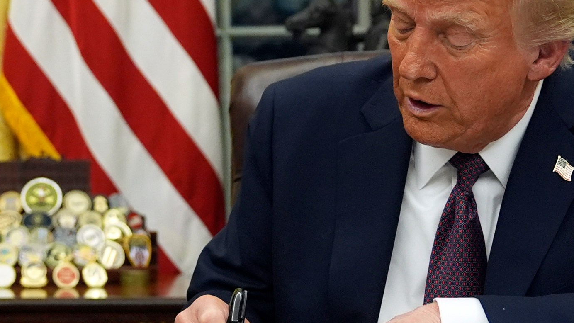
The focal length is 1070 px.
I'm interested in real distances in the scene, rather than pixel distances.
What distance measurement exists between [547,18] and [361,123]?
358 mm

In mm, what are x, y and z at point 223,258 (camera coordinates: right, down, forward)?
(-105, 162, 1791)

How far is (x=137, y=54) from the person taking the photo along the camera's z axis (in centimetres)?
338

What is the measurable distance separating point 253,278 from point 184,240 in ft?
5.15

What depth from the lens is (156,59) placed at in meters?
3.37

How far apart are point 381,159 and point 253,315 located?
1.10ft

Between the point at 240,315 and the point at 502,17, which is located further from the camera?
the point at 502,17

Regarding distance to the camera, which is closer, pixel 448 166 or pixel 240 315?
pixel 240 315

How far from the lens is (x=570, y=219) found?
1627mm

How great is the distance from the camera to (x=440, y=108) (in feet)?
5.38

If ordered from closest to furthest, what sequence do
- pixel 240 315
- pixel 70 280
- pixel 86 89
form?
pixel 240 315
pixel 70 280
pixel 86 89

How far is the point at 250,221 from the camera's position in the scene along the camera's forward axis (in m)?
1.81

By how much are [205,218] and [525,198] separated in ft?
6.15

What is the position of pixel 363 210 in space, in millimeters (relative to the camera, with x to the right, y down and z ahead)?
(122, 78, 1697)

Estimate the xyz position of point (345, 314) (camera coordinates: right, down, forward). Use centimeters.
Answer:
(9, 24, 167)

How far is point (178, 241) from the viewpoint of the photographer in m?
3.34

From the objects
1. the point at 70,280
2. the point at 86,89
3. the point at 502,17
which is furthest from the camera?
the point at 86,89

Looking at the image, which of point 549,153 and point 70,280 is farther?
point 70,280

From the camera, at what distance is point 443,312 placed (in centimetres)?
136

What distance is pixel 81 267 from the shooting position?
2.81m

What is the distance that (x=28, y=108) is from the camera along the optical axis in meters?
3.30

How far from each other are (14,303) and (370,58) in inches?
40.4

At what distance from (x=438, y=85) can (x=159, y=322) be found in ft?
3.95
